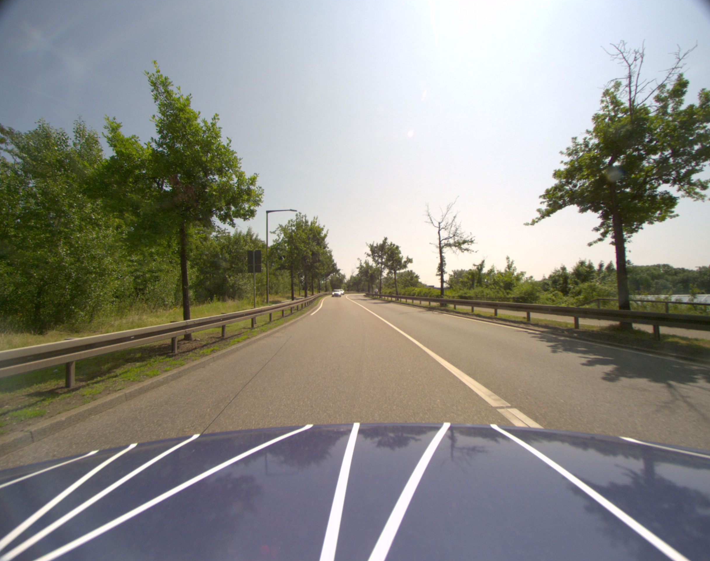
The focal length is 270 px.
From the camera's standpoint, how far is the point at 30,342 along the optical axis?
23.8ft

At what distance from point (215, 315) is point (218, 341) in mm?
7187

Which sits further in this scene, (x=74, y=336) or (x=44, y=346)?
(x=74, y=336)

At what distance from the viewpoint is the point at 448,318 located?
13737mm

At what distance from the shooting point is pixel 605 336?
738 centimetres

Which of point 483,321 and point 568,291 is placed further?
point 568,291

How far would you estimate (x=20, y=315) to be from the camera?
9.65 m

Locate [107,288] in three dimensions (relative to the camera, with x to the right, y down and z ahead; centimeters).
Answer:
(-966, 34, 1050)

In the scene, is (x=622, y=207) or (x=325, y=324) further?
(x=325, y=324)

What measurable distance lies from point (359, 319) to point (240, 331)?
19.9ft

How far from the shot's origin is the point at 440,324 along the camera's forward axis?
11.8 metres

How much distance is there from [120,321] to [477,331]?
15.1 metres

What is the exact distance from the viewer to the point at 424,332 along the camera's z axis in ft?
31.8

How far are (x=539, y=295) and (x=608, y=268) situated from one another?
4.70m

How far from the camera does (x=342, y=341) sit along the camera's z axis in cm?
837

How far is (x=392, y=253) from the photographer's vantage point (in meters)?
31.2

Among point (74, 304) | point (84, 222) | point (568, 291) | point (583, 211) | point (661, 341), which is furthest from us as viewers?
point (568, 291)

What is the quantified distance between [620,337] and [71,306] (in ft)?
58.0

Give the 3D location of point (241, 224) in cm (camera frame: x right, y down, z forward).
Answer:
(-330, -162, 782)

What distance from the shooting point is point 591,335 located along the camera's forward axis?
24.6 ft

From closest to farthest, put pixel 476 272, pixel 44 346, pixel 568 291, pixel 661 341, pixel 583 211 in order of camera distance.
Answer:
pixel 661 341, pixel 44 346, pixel 583 211, pixel 568 291, pixel 476 272

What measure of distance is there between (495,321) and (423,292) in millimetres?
20772

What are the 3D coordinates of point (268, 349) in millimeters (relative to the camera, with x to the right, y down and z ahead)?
(-2427, 1950, 7442)
